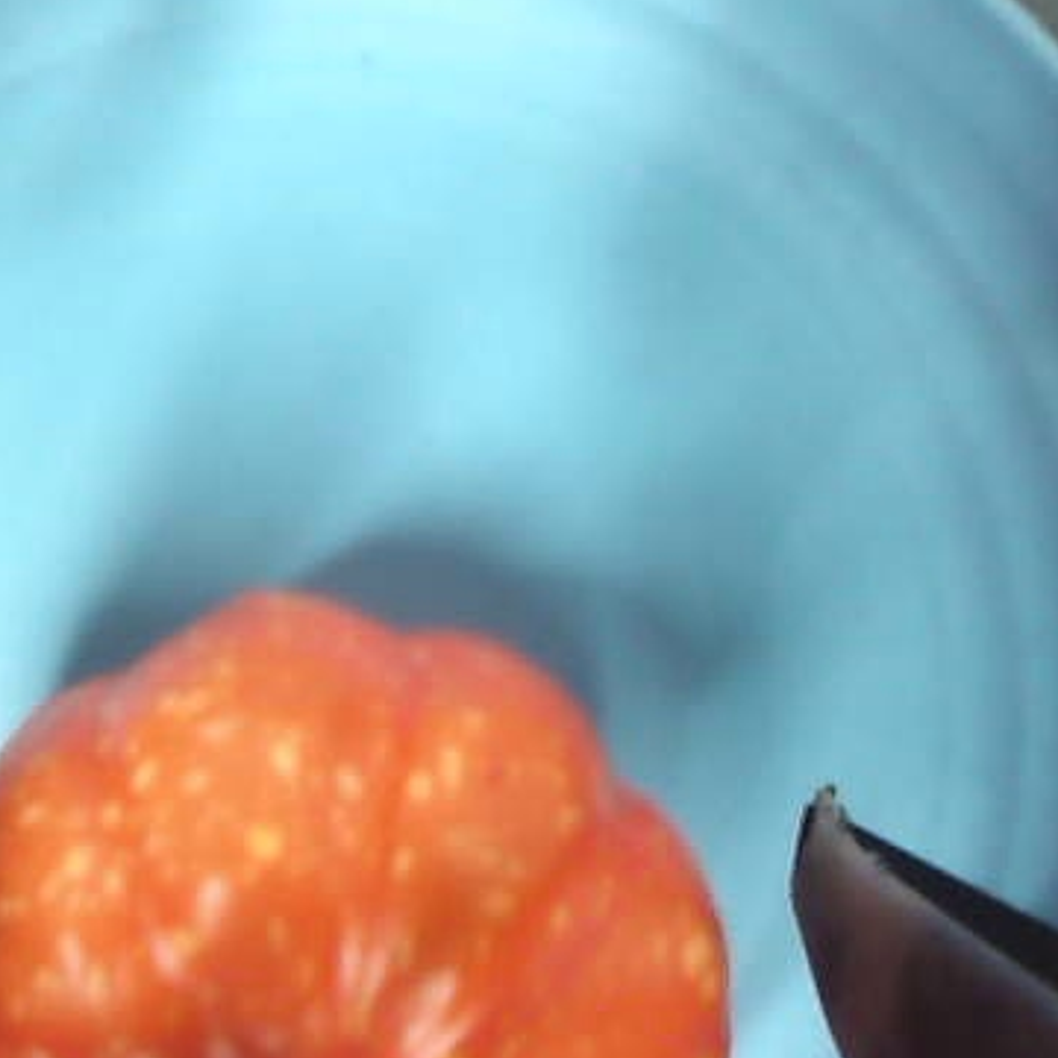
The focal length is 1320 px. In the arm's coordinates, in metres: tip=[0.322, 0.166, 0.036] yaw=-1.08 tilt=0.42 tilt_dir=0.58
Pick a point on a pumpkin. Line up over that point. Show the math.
Pumpkin: pixel (301, 941)
Where the gripper would land: (337, 839)
Offset right in the picture ≈ -0.002 m
Offset up in the picture ≈ -0.004 m
Picture right, in the arm's axes = (cos(yaw), sin(yaw)) = (cos(-1.08), sin(-1.08)) = (0.471, -0.882)
Picture up, in the arm's axes = (-sin(yaw), cos(yaw)) = (0.882, 0.471)
Move = offset right · picture right + offset up · picture up = -0.002 · (0.471, -0.882) + (-0.004) · (0.882, 0.471) = (-0.004, 0.000) m
Goal = tip + move = (0.322, 0.166) + (-0.004, 0.000) = (0.318, 0.166) m
Length of the move = √((-0.004)² + 0.000²) = 0.004 m
Lined up to begin with (within 0.02 m)? 0.004 < 0.02, so yes
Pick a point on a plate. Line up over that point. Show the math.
Plate: pixel (254, 236)
Where the gripper would land: (337, 839)
Offset right in the picture ≈ -0.012 m
Offset up in the picture ≈ 0.067 m
Picture right, in the arm's axes = (cos(yaw), sin(yaw)) = (cos(-1.08), sin(-1.08)) = (0.471, -0.882)
Picture up, in the arm's axes = (-sin(yaw), cos(yaw)) = (0.882, 0.471)
Move = offset right · picture right + offset up · picture up = -0.012 · (0.471, -0.882) + 0.067 · (0.882, 0.471) = (0.053, 0.042) m
Goal = tip + move = (0.322, 0.166) + (0.053, 0.042) = (0.375, 0.208) m
Length of the move = √(0.053² + 0.042²) = 0.068 m
Lined up to begin with (within 0.02 m)? 0.068 ≥ 0.02, so no
